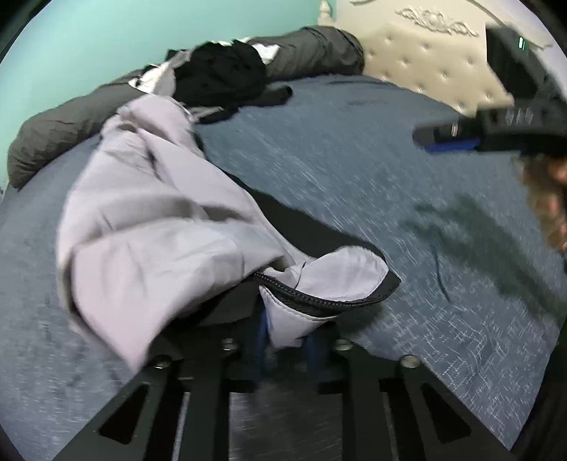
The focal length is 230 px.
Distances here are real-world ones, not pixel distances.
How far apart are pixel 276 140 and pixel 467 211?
34.4 cm

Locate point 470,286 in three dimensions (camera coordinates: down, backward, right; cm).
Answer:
(5.5, -16.7, 19.2)

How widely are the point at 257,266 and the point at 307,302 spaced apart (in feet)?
0.109

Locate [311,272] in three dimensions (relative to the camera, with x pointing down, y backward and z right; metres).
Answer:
(0.022, -0.116, 0.015)

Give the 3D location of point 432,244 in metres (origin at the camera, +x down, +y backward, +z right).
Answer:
(0.014, -0.206, 0.162)

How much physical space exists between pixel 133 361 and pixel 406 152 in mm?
458

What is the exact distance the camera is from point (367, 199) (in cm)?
26.0

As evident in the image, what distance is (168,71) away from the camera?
0.560 m

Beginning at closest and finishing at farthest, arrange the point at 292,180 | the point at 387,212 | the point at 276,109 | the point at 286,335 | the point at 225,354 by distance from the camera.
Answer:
the point at 225,354
the point at 286,335
the point at 387,212
the point at 292,180
the point at 276,109

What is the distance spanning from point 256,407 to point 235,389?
0.088 m

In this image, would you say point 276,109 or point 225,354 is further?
point 276,109

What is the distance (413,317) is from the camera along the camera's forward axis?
0.525ft

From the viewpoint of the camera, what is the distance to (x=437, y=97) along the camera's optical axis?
0.599 m

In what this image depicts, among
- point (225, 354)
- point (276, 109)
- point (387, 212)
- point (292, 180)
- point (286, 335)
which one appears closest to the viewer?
point (225, 354)

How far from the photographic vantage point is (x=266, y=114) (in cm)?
49.8

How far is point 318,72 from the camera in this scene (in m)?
0.829

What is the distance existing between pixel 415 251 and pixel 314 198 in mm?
133

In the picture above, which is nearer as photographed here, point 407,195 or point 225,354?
point 225,354

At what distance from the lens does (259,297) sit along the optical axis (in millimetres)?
104

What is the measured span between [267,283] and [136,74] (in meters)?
1.004

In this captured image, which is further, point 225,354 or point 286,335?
point 286,335

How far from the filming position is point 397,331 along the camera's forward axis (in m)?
0.152

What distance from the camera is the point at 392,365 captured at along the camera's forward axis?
60 mm
